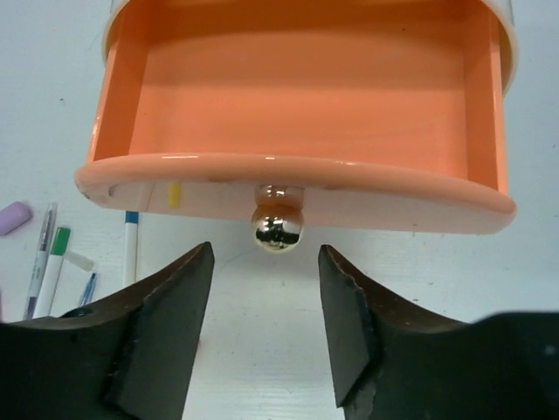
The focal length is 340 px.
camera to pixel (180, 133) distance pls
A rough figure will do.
190 mm
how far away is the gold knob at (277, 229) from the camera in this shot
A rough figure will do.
141 mm
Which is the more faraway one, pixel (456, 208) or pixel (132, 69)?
Pixel (132, 69)
